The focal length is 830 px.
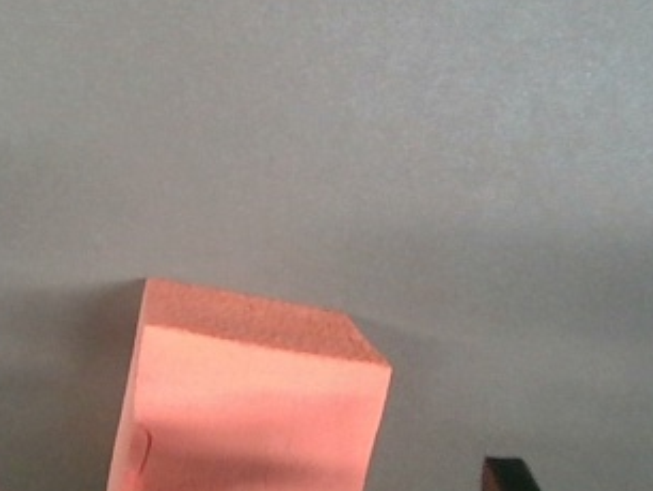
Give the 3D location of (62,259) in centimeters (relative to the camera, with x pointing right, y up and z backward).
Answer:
(-7.4, -0.4, -22.8)

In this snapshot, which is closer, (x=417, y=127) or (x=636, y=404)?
(x=417, y=127)

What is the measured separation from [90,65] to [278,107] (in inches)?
2.09

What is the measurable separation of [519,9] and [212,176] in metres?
0.102

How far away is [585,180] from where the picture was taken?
0.253 meters

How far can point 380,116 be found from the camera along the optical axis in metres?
0.239

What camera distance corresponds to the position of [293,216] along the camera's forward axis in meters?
0.238

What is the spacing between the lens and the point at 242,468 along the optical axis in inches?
7.34

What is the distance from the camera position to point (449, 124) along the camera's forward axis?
0.243m

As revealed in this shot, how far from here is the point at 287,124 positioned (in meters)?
0.234

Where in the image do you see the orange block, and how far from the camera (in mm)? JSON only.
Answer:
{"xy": [242, 447], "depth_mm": 186}

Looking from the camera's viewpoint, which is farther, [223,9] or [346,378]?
[223,9]

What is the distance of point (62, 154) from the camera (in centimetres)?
22.4

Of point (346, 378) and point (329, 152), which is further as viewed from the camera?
point (329, 152)

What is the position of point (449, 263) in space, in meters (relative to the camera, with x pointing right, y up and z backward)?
(0.036, -0.005, -0.249)

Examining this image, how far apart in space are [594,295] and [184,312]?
131 mm

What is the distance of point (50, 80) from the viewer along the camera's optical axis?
0.722ft

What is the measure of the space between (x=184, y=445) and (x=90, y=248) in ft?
0.235
